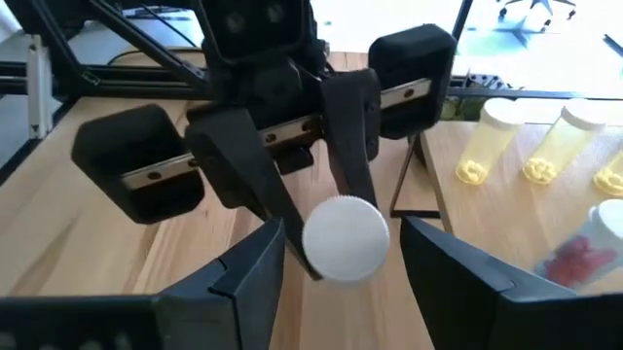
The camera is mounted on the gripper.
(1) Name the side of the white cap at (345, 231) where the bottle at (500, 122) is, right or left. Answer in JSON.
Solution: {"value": "right"}
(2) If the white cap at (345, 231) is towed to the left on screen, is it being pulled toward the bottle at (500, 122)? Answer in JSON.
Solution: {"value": "no"}
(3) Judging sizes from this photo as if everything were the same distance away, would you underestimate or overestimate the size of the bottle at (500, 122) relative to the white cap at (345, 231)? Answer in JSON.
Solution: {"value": "underestimate"}
